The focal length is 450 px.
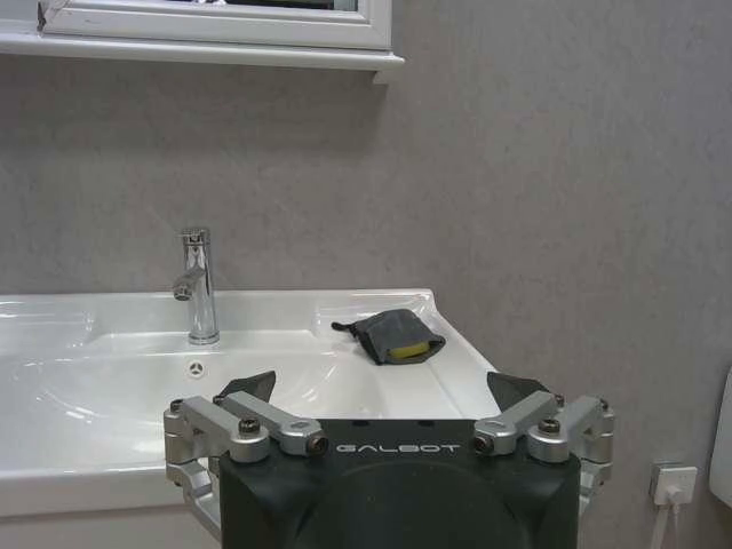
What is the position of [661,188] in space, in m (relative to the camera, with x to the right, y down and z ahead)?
(0.591, -0.175, 0.870)

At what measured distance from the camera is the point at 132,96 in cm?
72.5

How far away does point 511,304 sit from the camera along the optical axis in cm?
88.1

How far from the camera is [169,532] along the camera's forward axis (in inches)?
14.83

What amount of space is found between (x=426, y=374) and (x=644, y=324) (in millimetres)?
583

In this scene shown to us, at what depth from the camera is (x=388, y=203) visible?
81.2 cm

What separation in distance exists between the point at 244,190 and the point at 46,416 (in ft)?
1.473

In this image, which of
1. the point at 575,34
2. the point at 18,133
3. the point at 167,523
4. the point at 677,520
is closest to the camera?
the point at 167,523

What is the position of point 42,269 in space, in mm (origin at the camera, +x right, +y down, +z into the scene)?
(-545, -14, 761)

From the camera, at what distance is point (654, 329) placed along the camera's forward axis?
3.041ft

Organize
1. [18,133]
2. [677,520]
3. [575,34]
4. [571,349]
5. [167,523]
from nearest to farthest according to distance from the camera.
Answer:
[167,523] < [18,133] < [575,34] < [571,349] < [677,520]

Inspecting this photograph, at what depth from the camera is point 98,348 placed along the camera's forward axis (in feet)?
2.356

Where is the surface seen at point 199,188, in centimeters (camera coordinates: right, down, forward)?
(-27.6, -15.3, 76.7)

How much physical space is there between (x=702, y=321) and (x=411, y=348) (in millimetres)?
707

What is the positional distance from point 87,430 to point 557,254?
854mm

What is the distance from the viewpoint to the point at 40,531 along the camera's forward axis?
0.362 m

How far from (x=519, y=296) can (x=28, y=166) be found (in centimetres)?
90.0

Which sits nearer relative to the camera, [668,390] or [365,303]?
[365,303]

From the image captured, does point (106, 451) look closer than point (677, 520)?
Yes

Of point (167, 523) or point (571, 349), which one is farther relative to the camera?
point (571, 349)

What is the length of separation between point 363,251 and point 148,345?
40.0 centimetres

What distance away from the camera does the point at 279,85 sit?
2.460 feet

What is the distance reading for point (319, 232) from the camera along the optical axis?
2.648 ft
